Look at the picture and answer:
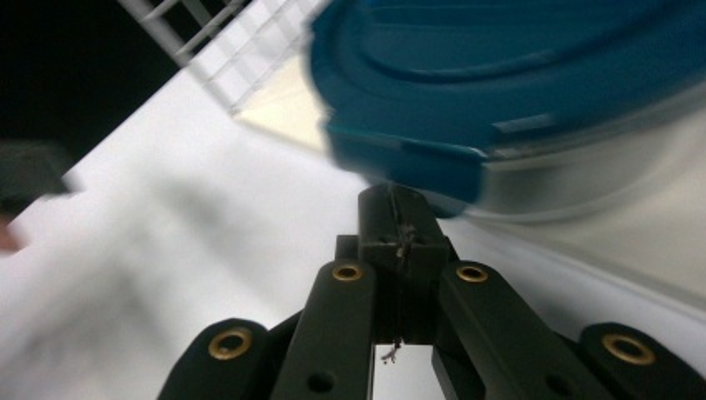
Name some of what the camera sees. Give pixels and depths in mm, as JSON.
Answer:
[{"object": "blurred lid clip", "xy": [400, 164], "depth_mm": 100}]

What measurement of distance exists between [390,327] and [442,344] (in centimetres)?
1.3

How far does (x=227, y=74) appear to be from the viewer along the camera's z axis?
0.370 meters

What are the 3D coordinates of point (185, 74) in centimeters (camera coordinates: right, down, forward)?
(-19.5, -14.7, 42.1)

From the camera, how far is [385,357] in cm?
13.6

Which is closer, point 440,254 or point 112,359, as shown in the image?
point 440,254

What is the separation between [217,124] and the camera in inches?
12.42

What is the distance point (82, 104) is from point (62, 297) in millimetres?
304

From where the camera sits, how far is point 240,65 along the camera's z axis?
1.202 ft

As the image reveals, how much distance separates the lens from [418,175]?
3.86 inches

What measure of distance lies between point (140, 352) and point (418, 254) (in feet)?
0.631

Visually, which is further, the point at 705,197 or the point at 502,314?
the point at 705,197

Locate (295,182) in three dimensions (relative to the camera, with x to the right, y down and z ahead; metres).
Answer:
(-0.036, -0.011, 0.227)

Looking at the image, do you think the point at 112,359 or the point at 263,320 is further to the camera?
the point at 112,359

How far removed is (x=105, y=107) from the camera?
1.546ft

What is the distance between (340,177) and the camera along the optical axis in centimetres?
21.2

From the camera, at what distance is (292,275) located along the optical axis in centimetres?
18.5

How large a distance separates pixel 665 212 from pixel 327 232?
0.454 ft
